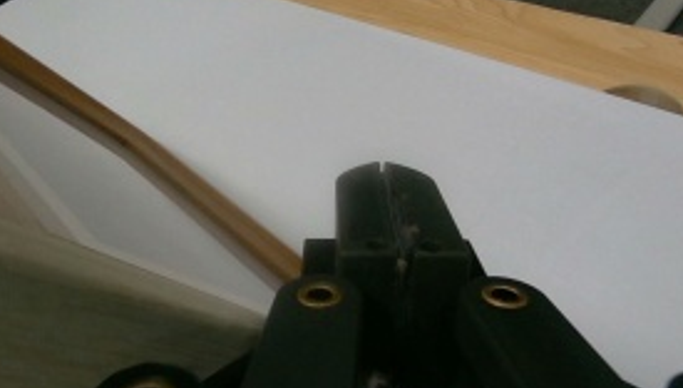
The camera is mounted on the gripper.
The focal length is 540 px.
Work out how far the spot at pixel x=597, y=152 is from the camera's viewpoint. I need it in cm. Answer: 28.0
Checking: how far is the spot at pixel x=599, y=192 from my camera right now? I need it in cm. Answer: 26.3
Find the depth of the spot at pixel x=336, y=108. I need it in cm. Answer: 33.5
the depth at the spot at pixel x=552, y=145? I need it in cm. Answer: 28.8
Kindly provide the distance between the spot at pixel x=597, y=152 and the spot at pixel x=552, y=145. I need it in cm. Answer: 2.2
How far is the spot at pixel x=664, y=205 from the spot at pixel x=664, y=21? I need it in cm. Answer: 126.9
